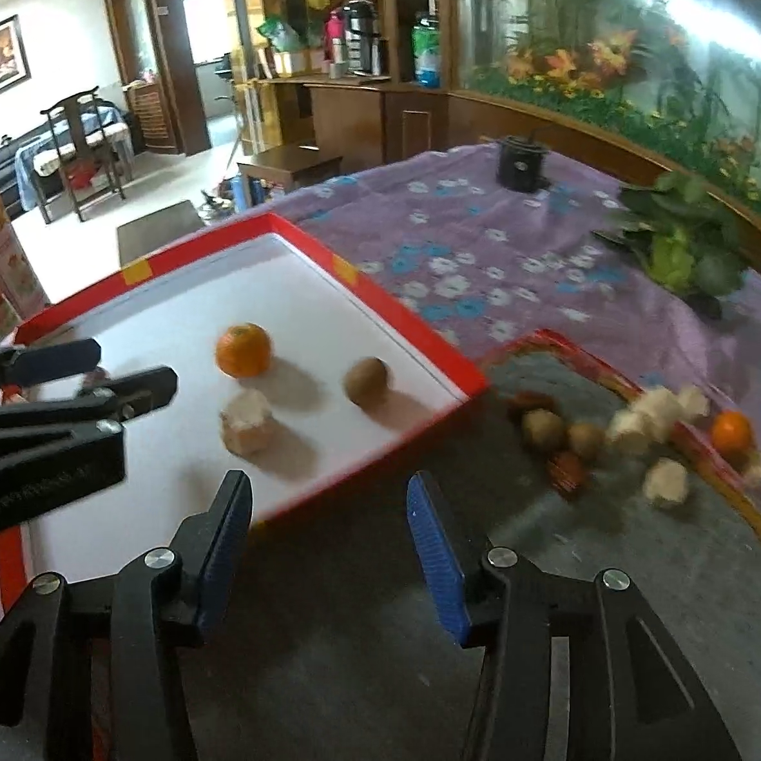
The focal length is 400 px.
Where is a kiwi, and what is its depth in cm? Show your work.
Position in the image: (366, 379)
Endpoints: (353, 403), (385, 363)
Apparent span = sqrt((385 - 353)**2 + (403 - 363)**2) = 51 px
Physical span ~ 2.6 cm
Depth = focal length * physical span / apparent span = 400 * 2.6 / 51 = 20.4 cm
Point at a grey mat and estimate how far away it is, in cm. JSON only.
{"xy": [370, 633], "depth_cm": 13.7}
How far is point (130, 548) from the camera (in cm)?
16.5
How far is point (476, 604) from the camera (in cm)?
6.6
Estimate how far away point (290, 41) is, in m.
1.35
